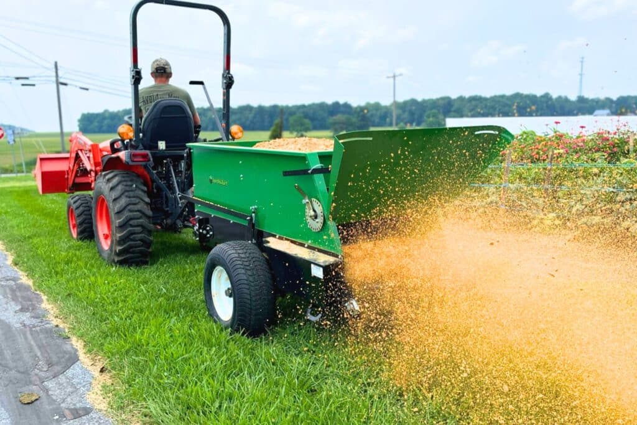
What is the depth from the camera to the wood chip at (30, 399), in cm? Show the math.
Edges: (19, 398), (39, 397)
Actual size parallel to the image plane ≈ 12.2 cm
Apparent size = √((39 − 19)² + (398 − 397)²) = 20 px
Focal length ≈ 520 px
Depth = focal length × actual size / apparent size = 520 × 12.2 / 20 = 317.2 cm
